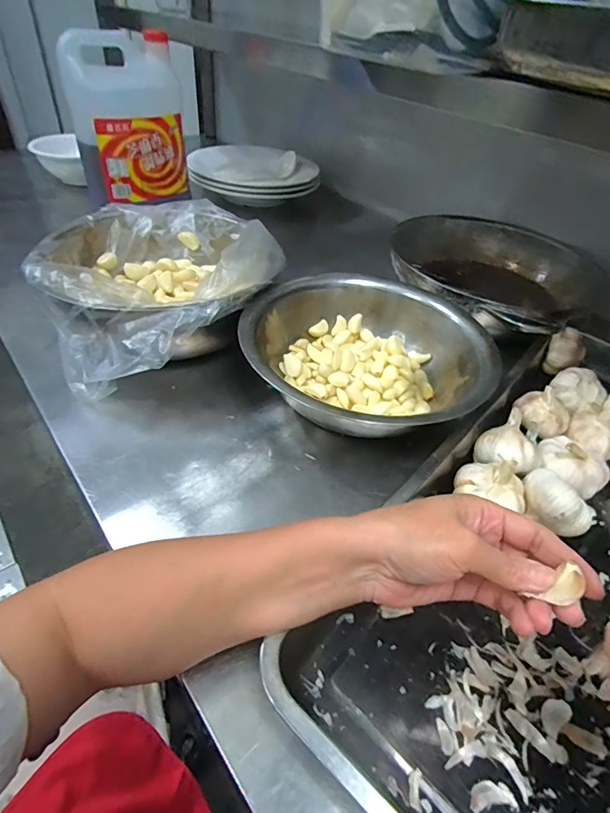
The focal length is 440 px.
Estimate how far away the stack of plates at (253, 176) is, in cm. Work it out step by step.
Edges: (188, 173), (320, 179)
Real span ≈ 30.8 cm
Apparent span = √((320 − 188)² + (179 − 173)²) = 132 px
Distance = focal length × real span ÷ apparent span = 440 × 30.8 ÷ 132 = 102.7 cm
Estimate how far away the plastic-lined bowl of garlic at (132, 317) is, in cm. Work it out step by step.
Edges: (61, 361), (281, 248)
Real span ≈ 31.5 cm
Apparent span = √((281 − 61)² + (361 − 248)²) = 247 px
Distance = focal length × real span ÷ apparent span = 440 × 31.5 ÷ 247 = 56.1 cm
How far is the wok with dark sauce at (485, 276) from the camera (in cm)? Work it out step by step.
Edges: (390, 239), (598, 309)
Real span ≈ 33.7 cm
Apparent span = √((598 − 390)² + (309 − 239)²) = 219 px
Distance = focal length × real span ÷ apparent span = 440 × 33.7 ÷ 219 = 67.7 cm
